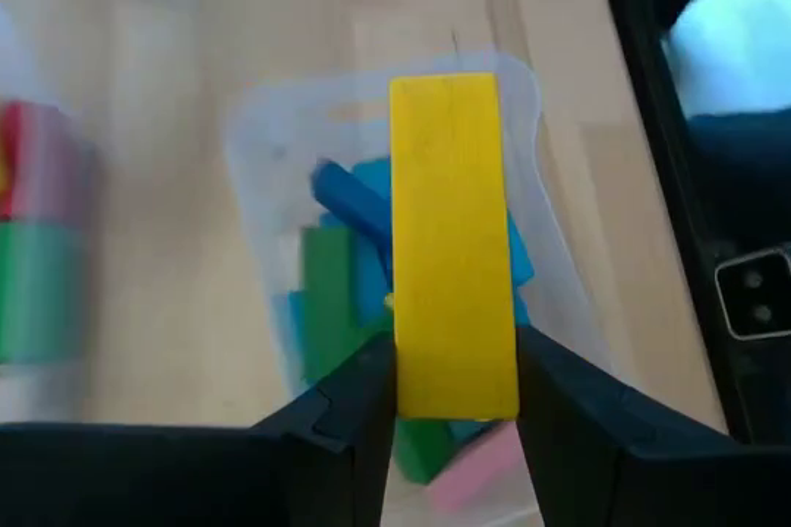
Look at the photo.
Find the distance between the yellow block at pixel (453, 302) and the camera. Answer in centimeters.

From the viewpoint of this photo, the yellow block at pixel (453, 302) is 9.8 cm away.

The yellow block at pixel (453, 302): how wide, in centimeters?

The true width of the yellow block at pixel (453, 302) is 2.4 cm.

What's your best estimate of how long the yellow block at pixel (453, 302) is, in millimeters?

Measured along its longest side, the yellow block at pixel (453, 302) is about 75 mm.

